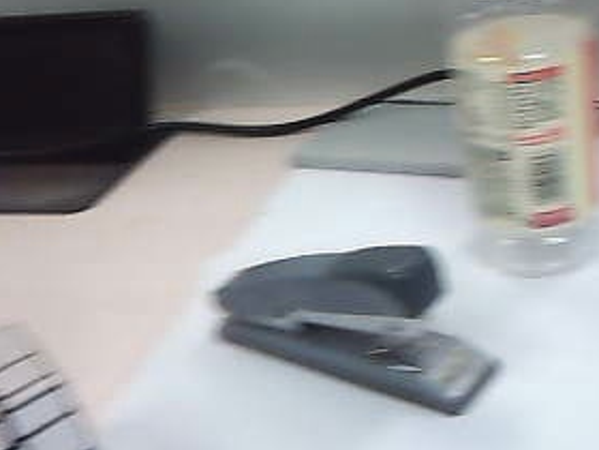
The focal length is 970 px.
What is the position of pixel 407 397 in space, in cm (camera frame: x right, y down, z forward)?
(4.3, 6.8, 38.7)

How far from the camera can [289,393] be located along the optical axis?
0.412 m

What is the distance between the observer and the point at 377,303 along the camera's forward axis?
1.242 ft

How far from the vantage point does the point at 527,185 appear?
418mm

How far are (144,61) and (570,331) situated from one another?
0.397 meters

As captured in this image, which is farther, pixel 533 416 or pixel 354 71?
pixel 354 71

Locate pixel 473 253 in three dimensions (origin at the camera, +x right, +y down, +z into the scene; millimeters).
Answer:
(85, 15, 471)

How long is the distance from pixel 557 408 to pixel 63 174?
0.402m

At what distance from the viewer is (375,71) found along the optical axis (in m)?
0.658

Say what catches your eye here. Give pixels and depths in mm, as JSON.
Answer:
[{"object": "grey stapler", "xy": [354, 320], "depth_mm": 396}]

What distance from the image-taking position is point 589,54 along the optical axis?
0.404 m

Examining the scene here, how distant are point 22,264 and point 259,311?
0.187 metres

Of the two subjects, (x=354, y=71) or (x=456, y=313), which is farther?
(x=354, y=71)

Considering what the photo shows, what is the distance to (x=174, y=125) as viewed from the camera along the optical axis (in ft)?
2.272

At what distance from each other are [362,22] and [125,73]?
0.169m

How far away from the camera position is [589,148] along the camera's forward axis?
0.419 m

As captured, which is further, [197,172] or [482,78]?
[197,172]

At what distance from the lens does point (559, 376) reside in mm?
380
